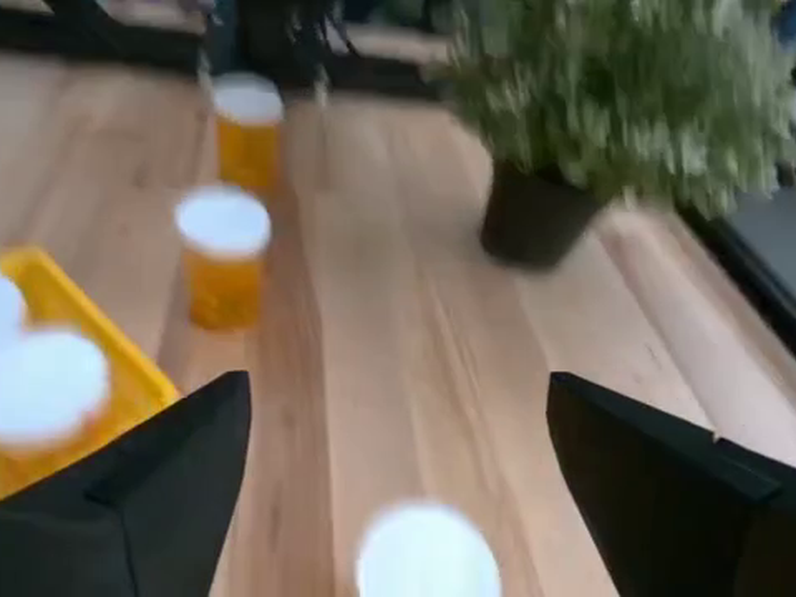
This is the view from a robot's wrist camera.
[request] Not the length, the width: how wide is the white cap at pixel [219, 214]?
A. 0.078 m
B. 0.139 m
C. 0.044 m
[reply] C. 0.044 m
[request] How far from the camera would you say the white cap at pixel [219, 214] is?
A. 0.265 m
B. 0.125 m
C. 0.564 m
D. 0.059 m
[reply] A. 0.265 m
